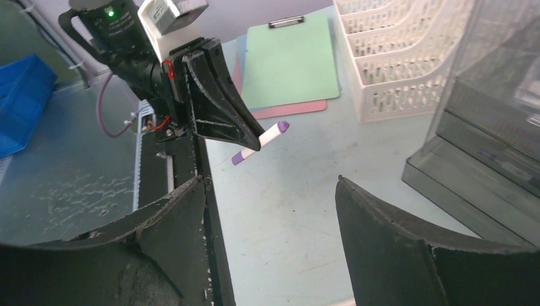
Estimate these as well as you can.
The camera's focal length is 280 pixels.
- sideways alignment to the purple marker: Right by 1.0 centimeters.
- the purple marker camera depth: 28.3 centimeters.
